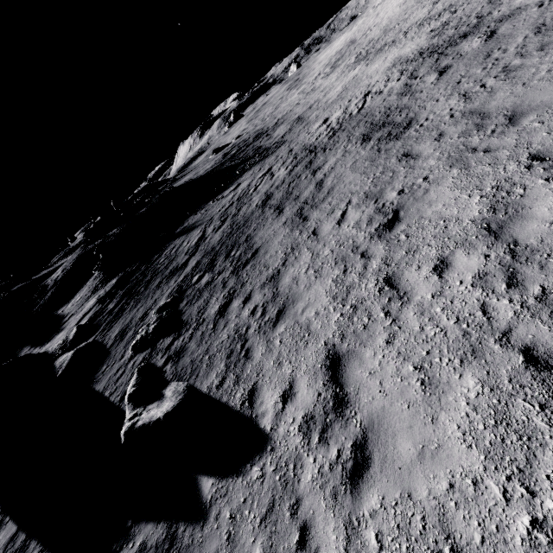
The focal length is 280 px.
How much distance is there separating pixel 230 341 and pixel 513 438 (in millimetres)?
6551

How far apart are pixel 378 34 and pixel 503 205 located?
39233 mm

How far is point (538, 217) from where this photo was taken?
507cm

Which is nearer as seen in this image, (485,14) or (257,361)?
(257,361)

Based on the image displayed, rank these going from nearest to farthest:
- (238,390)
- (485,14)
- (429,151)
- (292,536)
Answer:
1. (292,536)
2. (238,390)
3. (429,151)
4. (485,14)

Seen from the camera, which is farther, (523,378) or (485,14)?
(485,14)

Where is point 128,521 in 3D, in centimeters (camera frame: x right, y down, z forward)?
(-320, 529, 597)

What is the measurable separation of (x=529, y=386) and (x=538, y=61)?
10.3 meters

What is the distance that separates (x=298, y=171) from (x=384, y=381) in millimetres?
12932

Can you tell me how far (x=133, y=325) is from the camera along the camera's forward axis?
13.4m

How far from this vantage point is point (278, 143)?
24.0m

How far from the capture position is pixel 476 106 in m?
8.85

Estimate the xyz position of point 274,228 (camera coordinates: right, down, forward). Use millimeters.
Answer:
(-93, -2073, 11953)

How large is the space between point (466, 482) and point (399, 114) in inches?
534

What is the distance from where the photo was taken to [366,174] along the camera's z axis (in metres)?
10.3

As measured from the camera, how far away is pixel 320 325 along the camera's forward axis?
6.63 m

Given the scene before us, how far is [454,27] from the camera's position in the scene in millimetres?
15633

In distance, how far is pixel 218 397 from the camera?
7.04 metres

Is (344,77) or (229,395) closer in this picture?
(229,395)

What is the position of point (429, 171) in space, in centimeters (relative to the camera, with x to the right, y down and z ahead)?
(448, -307, 808)

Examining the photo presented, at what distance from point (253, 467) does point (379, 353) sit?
10.5 feet

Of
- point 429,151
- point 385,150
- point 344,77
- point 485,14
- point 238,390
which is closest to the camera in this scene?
point 238,390

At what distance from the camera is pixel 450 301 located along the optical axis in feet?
16.5
